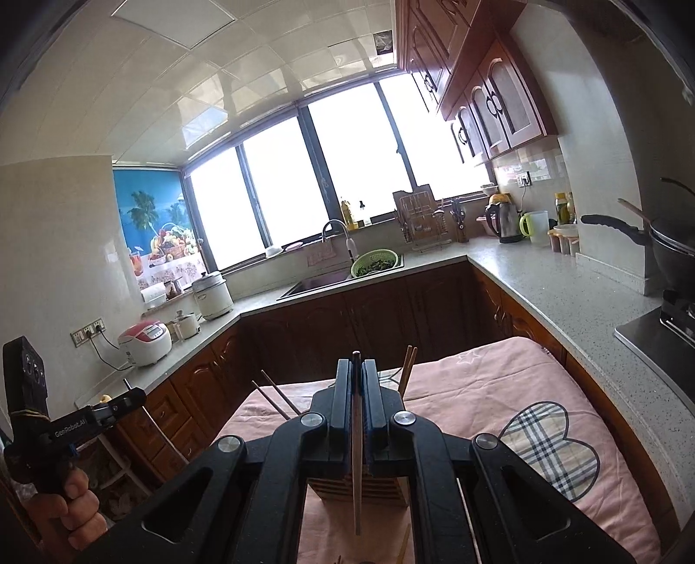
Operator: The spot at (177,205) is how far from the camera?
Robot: 2.04 metres
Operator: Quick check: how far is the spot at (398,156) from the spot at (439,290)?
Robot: 1.43 metres
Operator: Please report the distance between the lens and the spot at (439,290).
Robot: 1.43 metres
